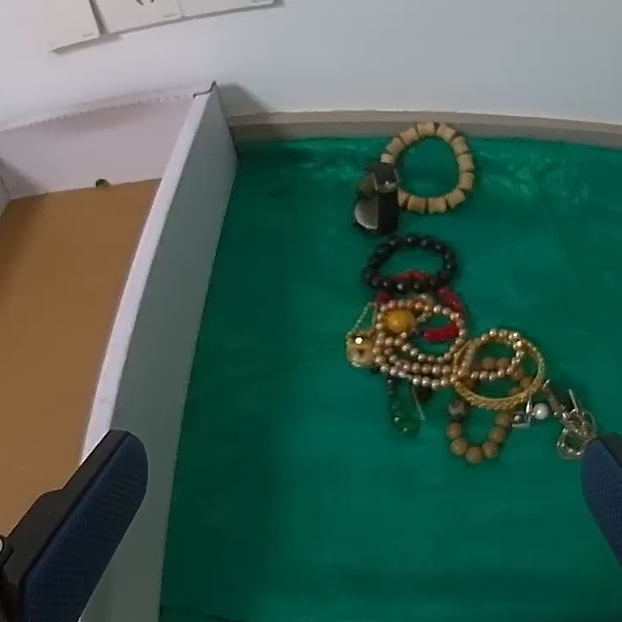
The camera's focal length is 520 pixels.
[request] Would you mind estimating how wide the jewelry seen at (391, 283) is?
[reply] About 7.5 cm
